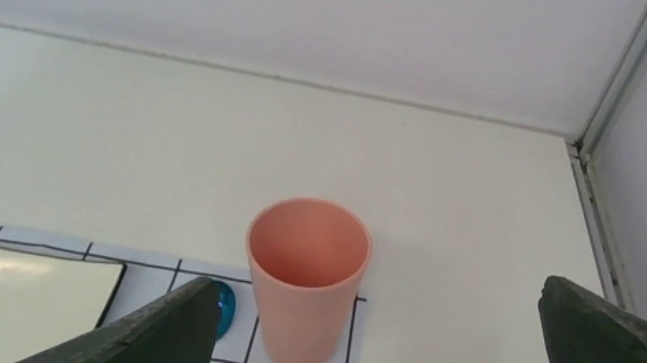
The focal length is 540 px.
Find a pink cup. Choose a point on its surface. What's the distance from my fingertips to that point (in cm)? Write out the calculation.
Where the fingertips would meet: at (378, 285), depth: about 14.9 cm
Pink cup: at (309, 245), depth: about 42.3 cm
Ahead = object depth - fingertip depth = 42.3 - 14.9 = 27.4 cm
Right of the fingertips: about -5.8 cm
Down from the fingertips: about 0.0 cm
Distance = sqrt(ahead^2 + right^2 + down^2) = sqrt(27.4^2 + (-5.8)^2 + 0.0^2) = 28.0 cm
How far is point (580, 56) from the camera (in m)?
0.71
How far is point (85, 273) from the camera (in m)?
0.46
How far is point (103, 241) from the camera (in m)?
0.50
